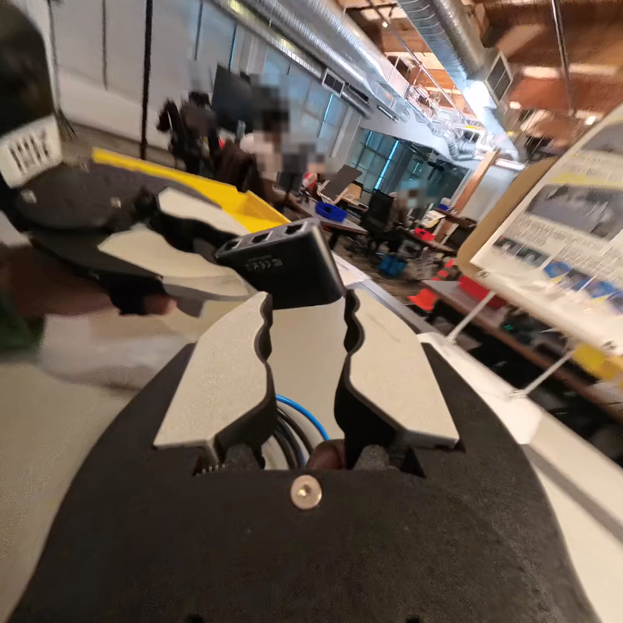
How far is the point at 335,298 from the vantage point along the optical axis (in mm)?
162

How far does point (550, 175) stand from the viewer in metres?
0.442

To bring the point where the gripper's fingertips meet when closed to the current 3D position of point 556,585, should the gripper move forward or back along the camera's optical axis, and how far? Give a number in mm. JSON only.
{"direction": "back", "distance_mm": 102}

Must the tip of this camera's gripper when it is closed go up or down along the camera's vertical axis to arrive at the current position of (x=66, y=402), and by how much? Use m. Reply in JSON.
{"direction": "down", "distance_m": 0.078}

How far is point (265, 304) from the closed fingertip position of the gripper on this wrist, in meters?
0.032

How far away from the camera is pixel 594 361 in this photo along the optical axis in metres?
1.405

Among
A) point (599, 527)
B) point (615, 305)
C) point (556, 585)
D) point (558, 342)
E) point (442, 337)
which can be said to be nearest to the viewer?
point (556, 585)

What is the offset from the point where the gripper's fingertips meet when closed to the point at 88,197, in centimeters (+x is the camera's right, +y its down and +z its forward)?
(-13.7, -6.2, 1.8)

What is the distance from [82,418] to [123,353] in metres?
0.069

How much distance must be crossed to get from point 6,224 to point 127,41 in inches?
250.15

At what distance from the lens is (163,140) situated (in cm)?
444.9

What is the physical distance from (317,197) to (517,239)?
10.356 feet

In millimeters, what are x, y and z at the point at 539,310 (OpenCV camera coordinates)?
(368, -2, 421)

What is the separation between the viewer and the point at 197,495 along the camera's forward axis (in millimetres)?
49

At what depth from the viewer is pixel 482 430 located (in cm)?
6.5

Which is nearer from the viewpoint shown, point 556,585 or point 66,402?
point 556,585

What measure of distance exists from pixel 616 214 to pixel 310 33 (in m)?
6.072

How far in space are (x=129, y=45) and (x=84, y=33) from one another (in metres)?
0.587

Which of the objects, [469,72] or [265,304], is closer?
[265,304]

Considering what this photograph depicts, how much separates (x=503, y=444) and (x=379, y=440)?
0.029 meters

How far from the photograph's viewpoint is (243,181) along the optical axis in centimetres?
225.0

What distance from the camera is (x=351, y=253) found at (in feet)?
14.452

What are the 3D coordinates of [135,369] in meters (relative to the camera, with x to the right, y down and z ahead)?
(-0.163, 0.054, 0.243)

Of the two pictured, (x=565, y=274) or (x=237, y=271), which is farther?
(x=565, y=274)

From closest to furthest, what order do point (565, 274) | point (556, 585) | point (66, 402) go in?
point (556, 585)
point (66, 402)
point (565, 274)

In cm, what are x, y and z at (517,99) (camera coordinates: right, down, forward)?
(350.5, -362.1, 445.6)

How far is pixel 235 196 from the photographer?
583 mm
